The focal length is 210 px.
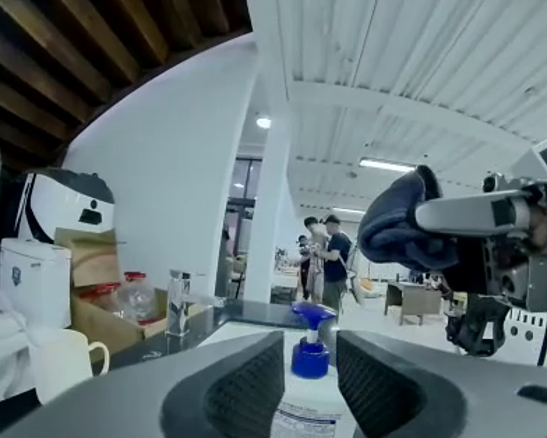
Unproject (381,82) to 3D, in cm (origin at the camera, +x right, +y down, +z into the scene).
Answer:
(102.7, -139.6, 174.2)

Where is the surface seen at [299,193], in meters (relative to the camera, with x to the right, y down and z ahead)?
(0.537, -0.552, 4.435)

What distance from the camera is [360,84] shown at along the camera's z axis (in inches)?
73.03

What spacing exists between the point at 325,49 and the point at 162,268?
7.031ft

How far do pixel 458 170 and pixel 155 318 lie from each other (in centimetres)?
445.9

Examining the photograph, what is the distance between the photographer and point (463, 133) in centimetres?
170.9

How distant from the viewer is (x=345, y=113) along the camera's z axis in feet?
7.752

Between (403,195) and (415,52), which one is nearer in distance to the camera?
(403,195)

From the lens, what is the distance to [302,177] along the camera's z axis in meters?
4.112

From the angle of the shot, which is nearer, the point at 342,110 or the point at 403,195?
the point at 403,195

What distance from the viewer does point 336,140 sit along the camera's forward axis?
9.759 feet

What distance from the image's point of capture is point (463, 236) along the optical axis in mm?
128

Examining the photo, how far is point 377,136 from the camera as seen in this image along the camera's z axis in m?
2.622

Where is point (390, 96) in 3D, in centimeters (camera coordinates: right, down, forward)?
(109.4, -123.1, 171.8)

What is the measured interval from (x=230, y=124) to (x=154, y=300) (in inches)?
48.19

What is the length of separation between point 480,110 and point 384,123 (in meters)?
1.174

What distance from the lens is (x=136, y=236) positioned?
4.283 feet

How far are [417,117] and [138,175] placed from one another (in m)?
2.582

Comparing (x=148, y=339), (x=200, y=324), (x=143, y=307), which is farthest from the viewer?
(x=143, y=307)

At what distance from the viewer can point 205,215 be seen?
1.302 m

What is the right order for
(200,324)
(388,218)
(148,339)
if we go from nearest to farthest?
(388,218)
(148,339)
(200,324)

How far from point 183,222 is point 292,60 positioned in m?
1.740

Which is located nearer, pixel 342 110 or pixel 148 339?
pixel 148 339
